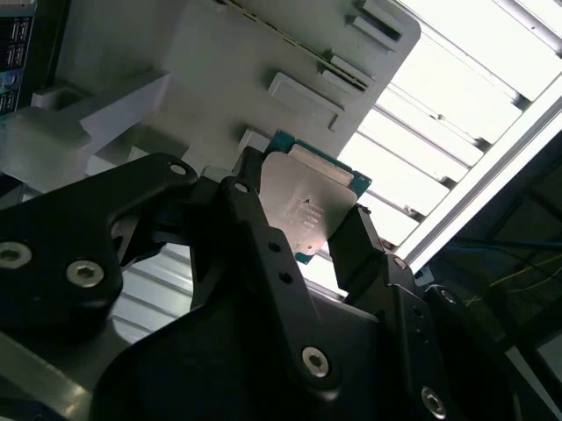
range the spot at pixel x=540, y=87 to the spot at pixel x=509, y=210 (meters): 1.087
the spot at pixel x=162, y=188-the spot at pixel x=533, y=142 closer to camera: spot at pixel x=162, y=188
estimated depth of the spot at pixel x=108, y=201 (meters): 0.080
